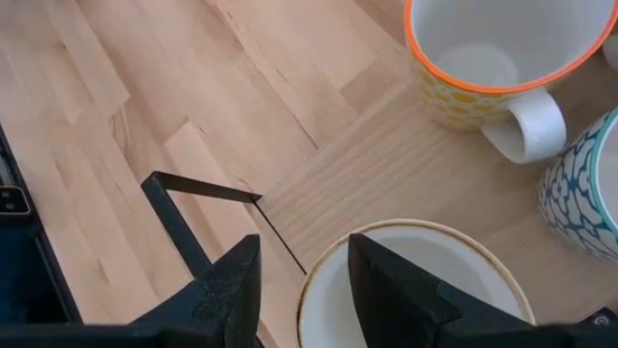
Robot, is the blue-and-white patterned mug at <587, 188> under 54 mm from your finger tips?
No.
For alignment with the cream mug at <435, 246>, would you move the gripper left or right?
Right.
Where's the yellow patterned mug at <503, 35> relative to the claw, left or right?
Right.
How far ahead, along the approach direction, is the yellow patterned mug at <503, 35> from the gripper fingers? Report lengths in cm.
Approximately 16.3 cm.
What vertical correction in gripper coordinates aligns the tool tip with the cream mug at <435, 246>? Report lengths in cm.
Down: 2.1 cm.
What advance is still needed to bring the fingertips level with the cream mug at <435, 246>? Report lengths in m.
Approximately 0.038 m.
